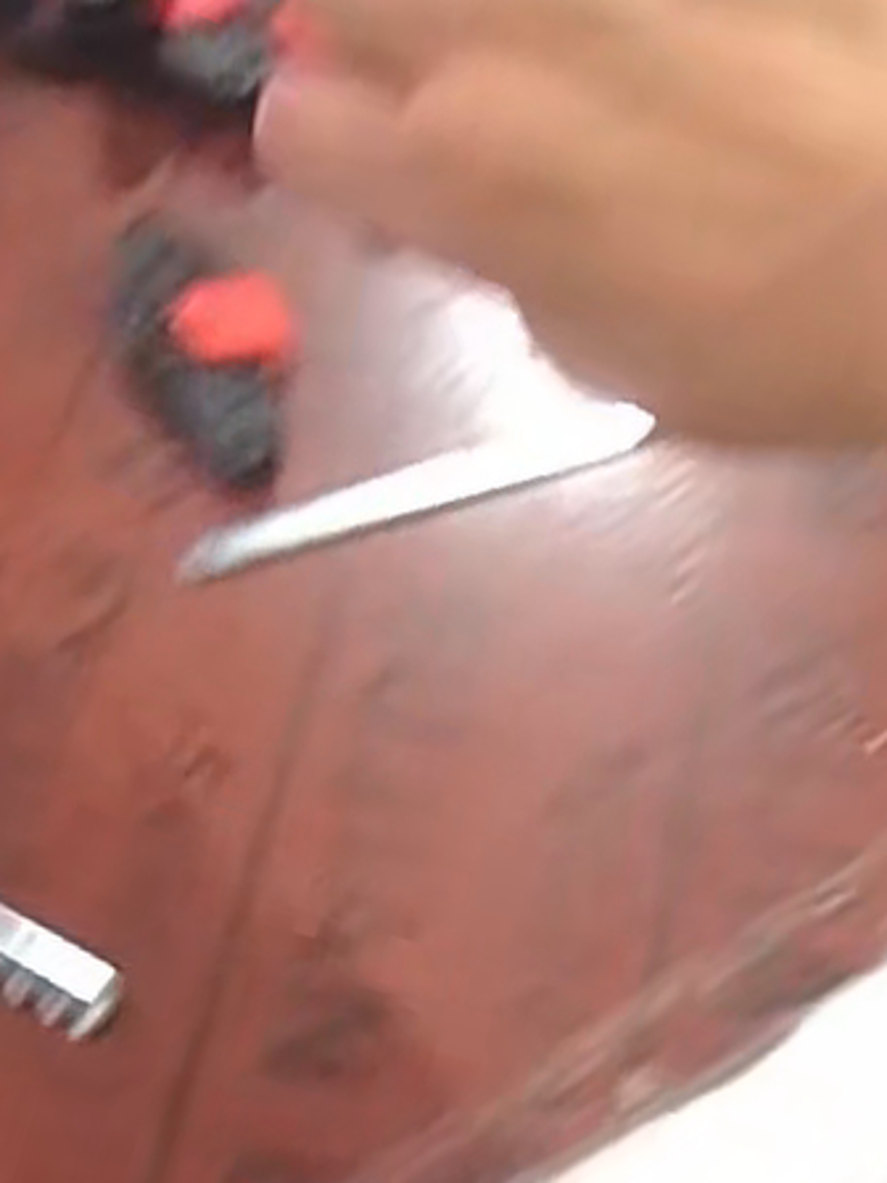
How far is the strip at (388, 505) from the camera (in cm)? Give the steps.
Edge pixels: (178, 575), (651, 414)
Real size: about 15.0 cm
Size in pixels = sqrt((651 - 178)^2 + (575 - 414)^2) = 500 px
Focal length: about 1830 px
Distance from the camera = focal length * real size / size in pixels = 1830 * 15.0 / 500 = 54.9 cm
